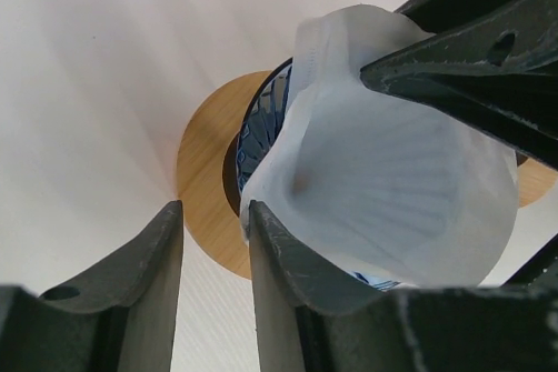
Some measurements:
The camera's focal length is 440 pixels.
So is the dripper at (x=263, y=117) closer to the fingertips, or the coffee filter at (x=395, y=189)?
dripper
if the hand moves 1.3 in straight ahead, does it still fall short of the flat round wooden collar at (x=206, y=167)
Yes.
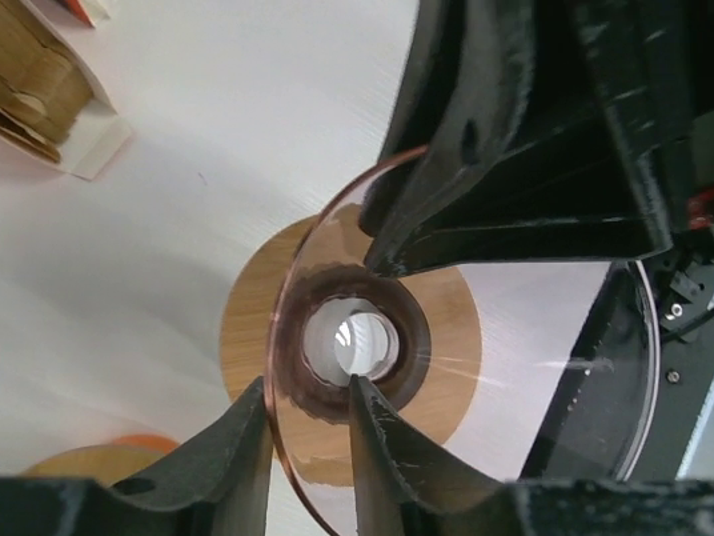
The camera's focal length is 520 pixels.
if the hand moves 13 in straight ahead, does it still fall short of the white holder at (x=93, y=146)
No.
